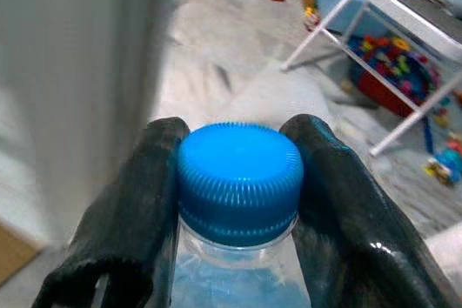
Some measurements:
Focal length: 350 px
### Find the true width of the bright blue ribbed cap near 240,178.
25 millimetres.

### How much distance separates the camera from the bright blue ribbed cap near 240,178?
69 millimetres.

